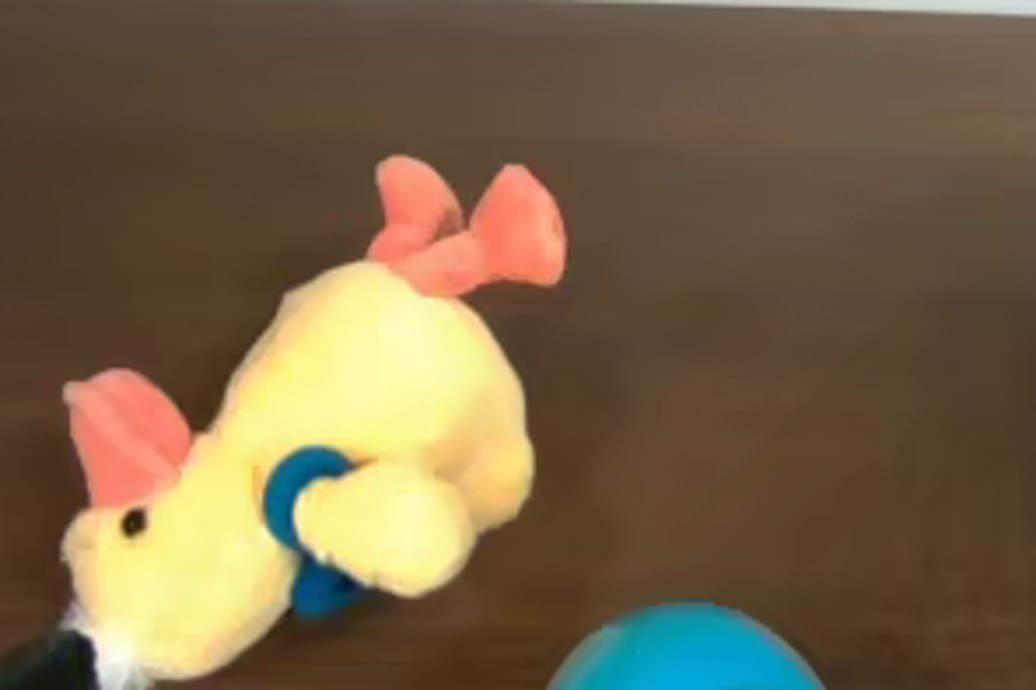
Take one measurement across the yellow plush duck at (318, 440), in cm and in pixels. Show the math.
Actual span ≈ 13.1 cm
Endpoints: (74, 613), (560, 270)
Span in pixels = sqrt((560 - 74)^2 + (613 - 270)^2) = 595 px
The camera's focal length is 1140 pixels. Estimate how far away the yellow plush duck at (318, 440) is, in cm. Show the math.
Distance = focal length * actual span / span in pixels = 1140 * 13.1 / 595 = 25.1 cm
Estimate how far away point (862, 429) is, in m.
0.335
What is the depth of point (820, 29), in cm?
57.6
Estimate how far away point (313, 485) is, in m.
0.245
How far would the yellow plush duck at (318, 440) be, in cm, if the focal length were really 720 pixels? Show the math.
Distance = focal length * actual span / span in pixels = 720 * 13.1 / 595 = 15.9 cm
